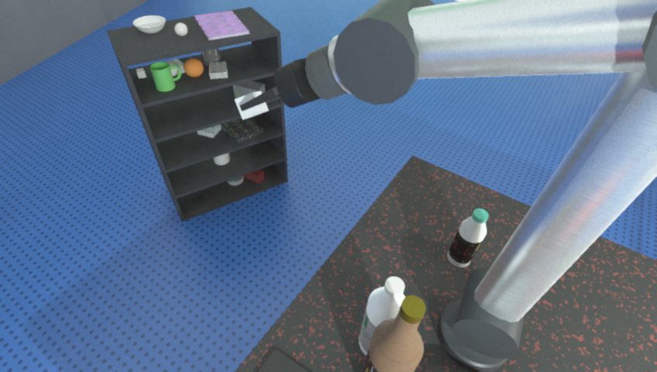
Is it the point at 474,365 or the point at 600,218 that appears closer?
the point at 600,218

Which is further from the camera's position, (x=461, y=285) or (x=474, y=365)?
(x=461, y=285)

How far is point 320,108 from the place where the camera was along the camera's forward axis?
103.43 inches

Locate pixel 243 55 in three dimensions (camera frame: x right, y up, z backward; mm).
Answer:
(-389, 599, -1684)

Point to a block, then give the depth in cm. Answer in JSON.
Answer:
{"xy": [251, 110], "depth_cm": 61.7}

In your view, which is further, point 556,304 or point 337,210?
point 337,210

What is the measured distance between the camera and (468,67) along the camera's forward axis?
394 mm

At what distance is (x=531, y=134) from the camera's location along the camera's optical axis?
2.504 metres

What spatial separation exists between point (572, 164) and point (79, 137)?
8.641ft

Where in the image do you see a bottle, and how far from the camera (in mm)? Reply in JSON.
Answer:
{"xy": [468, 239], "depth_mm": 787}

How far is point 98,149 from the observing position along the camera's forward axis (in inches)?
87.27

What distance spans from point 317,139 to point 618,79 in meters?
2.058

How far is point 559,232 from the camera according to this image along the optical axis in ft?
1.462

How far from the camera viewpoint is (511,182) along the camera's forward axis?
2.156m

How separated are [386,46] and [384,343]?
1.281 ft

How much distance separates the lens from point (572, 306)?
0.797 meters

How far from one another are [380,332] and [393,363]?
43 mm

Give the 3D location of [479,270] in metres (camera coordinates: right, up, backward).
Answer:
(0.282, -0.159, -0.687)

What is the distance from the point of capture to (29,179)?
6.616 feet
